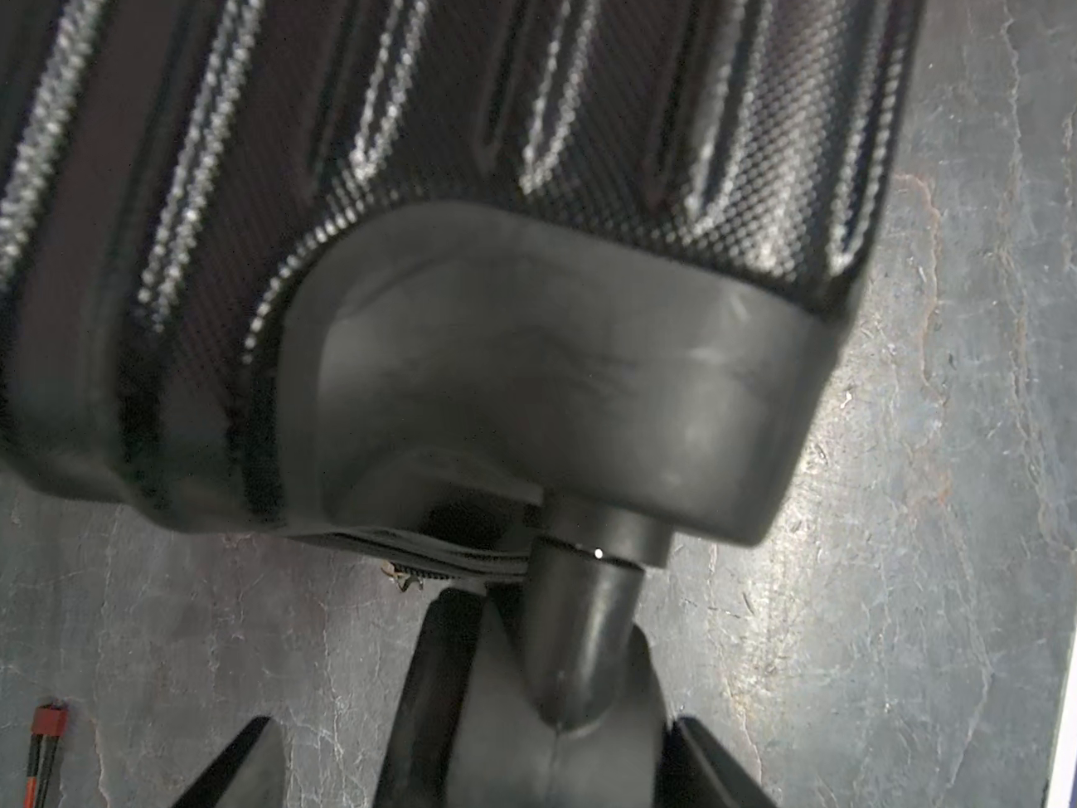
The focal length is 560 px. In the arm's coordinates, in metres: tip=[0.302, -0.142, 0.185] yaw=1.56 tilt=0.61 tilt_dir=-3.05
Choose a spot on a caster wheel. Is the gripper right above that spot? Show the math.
Caster wheel: at (555, 781)
Spot straight below the gripper: (468, 753)
Error right in the picture ≈ 0.014 m
Error up in the picture ≈ 0.004 m
Picture right, in the arm's axes = (cos(yaw), sin(yaw)) = (cos(1.56), sin(1.56)) = (0.011, 1.000)
Picture up, in the arm's axes = (-sin(yaw), cos(yaw)) = (-1.000, 0.011)
Move = error right × picture right + error up × picture up = 0.014 × (0.011, 1.000) + 0.004 × (-1.000, 0.011) = (-0.004, 0.014) m
Goal = tip + move = (0.302, -0.142) + (-0.004, 0.014) = (0.298, -0.128) m
Distance to move = √((-0.004)² + 0.014²) = 0.015 m
Lined up (within 0.02 m)? 0.015 < 0.02, so yes
